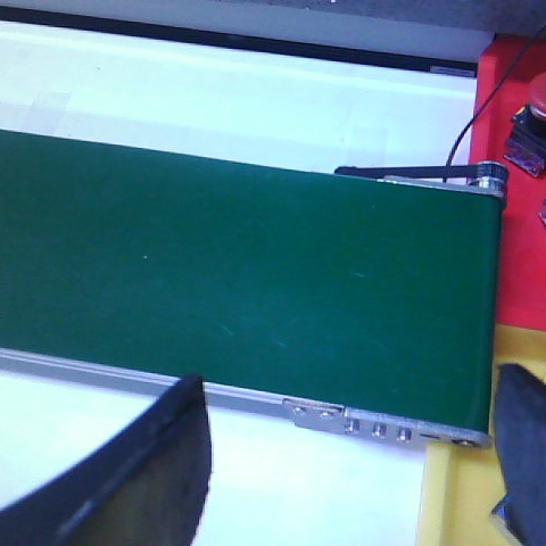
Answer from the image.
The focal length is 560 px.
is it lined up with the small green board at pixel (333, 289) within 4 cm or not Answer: No
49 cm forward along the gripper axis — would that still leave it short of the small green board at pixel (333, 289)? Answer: No
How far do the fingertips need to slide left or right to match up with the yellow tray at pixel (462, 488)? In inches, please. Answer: Right: 2.6 in
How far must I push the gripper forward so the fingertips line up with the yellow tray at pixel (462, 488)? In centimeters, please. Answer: Roughly 17.8 cm
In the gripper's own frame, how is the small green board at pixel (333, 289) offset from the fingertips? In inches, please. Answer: Left: 0.5 in, down: 2.4 in, forward: 8.2 in
